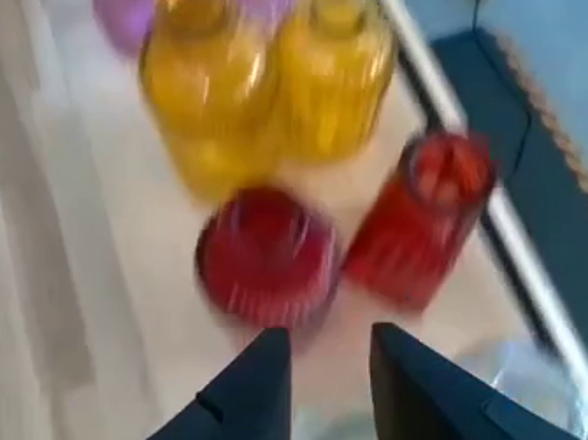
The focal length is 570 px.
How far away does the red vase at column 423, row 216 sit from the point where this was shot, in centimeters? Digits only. 22.2
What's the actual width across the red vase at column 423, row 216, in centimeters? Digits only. 3.9
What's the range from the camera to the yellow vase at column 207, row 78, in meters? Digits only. 0.236
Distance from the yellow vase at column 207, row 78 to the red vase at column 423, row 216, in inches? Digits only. 4.1
